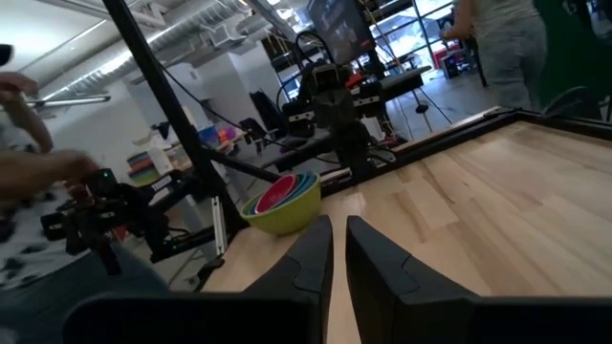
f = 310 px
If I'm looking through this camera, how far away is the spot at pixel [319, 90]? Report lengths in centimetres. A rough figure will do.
Approx. 61 cm.
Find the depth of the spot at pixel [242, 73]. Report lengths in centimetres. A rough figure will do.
Approx. 486 cm.
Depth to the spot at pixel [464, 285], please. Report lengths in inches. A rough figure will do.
Approx. 13 in.
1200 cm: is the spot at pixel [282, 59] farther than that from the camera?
No.
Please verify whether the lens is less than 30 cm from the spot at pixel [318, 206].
No.
